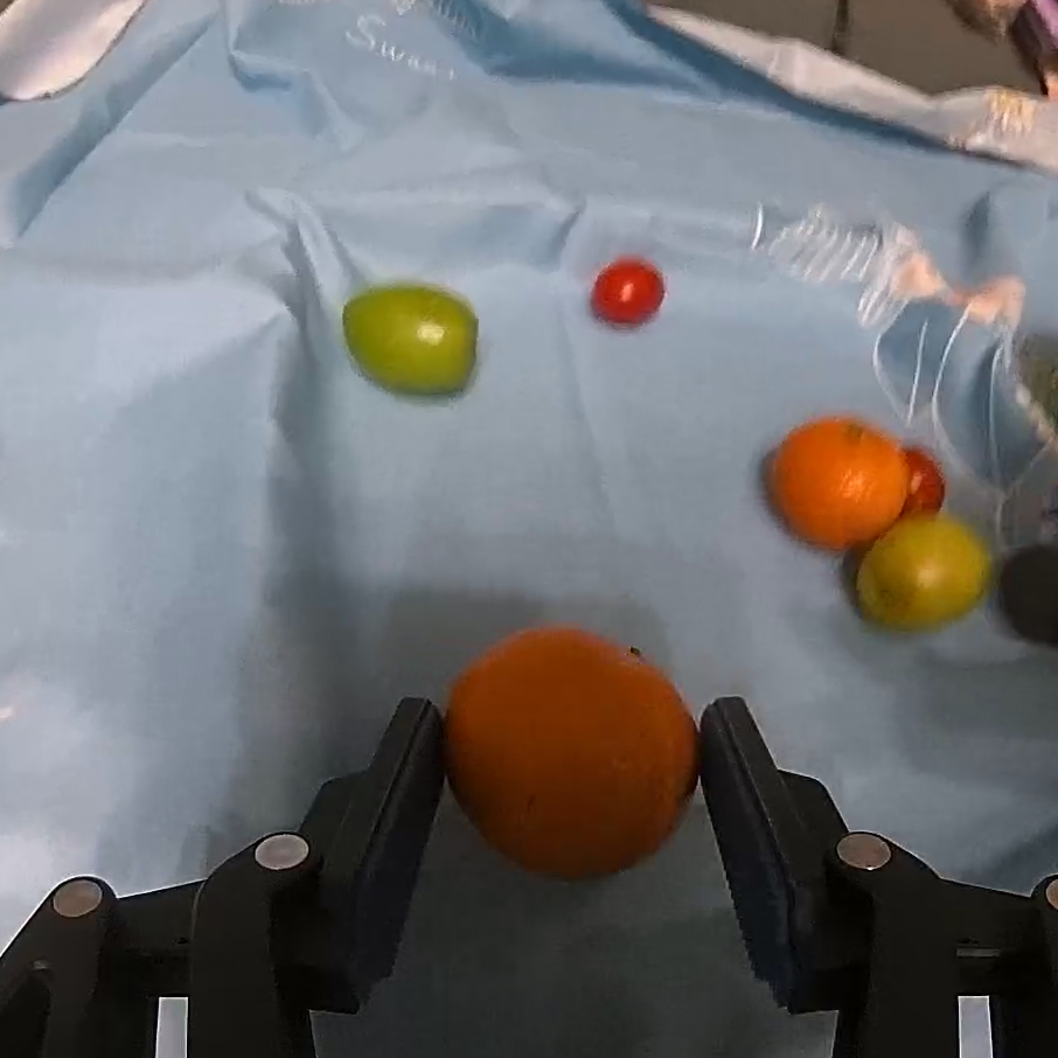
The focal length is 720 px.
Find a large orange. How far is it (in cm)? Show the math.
Pixel: (571, 744)
Endpoints: (446, 752), (696, 752)
Size in the image = 696 − 446 = 250 px
Real size ≈ 3.8 cm
Depth = focal length × real size ÷ size in the image = 720 × 3.8 ÷ 250 = 10.9 cm
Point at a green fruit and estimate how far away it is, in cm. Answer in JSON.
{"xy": [409, 333], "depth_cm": 19.9}
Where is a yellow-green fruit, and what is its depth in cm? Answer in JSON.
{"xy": [921, 576], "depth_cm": 18.2}
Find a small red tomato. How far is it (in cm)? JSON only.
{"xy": [630, 291], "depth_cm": 25.2}
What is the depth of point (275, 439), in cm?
15.5
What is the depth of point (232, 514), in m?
0.144
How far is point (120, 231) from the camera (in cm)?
20.3
